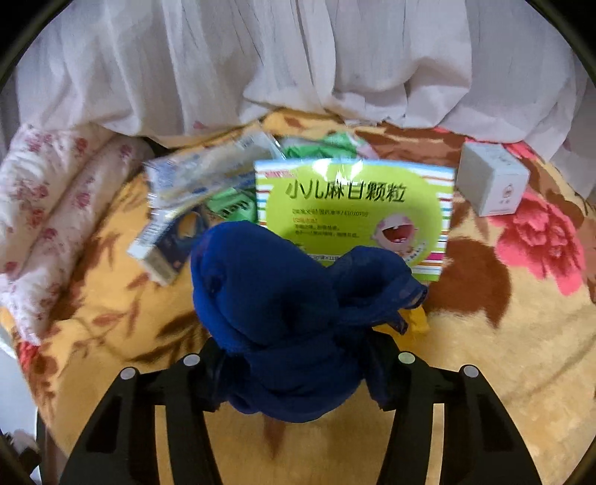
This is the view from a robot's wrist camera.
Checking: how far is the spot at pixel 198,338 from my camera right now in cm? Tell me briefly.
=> Close to 17.0 cm.
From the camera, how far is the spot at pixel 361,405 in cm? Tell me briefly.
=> Depth: 11.8 cm.
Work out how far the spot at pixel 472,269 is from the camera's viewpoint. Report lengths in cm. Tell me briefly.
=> Somewhere near 16.1 cm.
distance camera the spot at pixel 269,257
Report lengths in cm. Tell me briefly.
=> Roughly 6.7 cm from the viewpoint.
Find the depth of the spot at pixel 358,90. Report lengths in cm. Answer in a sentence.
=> It's 31.4 cm away.
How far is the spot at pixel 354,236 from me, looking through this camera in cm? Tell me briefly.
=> 15.3 cm or so.
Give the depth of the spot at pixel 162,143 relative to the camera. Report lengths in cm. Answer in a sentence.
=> The camera is 40.5 cm from the spot at pixel 162,143.
